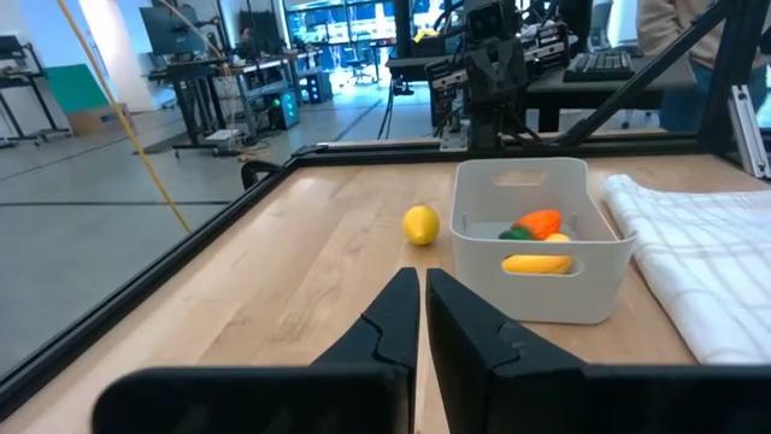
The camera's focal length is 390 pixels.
<question>In the sentence 'the lemon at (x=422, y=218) is ___ than the container at (x=507, y=188)', which word makes the sentence false, bigger or smaller?</question>
<answer>bigger</answer>
<question>Placing a thin print of this photo face down on a lightbox and looking down through the paper, which side would the container at (x=507, y=188) appear on: left or right?</question>
<answer>left</answer>
